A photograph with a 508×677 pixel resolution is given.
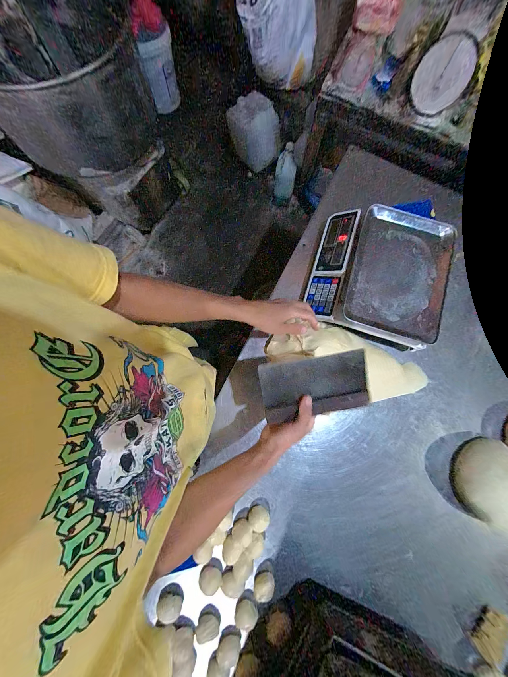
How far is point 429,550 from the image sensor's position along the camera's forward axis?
0.55 meters

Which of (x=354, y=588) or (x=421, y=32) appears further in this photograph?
(x=421, y=32)

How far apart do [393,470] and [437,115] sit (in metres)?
1.18

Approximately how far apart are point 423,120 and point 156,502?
51.61 inches

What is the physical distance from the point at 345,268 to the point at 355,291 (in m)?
0.07

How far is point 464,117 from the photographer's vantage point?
2.511 ft

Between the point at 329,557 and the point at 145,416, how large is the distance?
61.0 cm

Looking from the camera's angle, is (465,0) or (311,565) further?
(465,0)

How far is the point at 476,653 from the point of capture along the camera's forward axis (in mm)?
498

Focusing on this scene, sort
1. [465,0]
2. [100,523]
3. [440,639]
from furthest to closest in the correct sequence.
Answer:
1. [465,0]
2. [440,639]
3. [100,523]

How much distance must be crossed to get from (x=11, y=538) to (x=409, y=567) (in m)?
0.79

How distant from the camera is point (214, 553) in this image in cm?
53.5

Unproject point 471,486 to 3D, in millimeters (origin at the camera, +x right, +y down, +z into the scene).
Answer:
(533, 363, 553)

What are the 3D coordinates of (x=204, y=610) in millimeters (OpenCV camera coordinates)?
(-113, 615, 509)

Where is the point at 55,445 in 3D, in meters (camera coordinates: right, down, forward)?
(-0.133, 0.072, 0.151)

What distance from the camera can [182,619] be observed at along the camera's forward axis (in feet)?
1.65

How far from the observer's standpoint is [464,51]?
27.64 inches

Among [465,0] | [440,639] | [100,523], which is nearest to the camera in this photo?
[100,523]

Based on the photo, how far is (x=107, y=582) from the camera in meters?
0.17

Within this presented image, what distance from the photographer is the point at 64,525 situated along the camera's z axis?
15.1 centimetres

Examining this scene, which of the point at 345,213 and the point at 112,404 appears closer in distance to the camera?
the point at 112,404

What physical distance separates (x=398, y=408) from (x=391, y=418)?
0.113 ft

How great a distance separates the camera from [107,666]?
0.570 ft
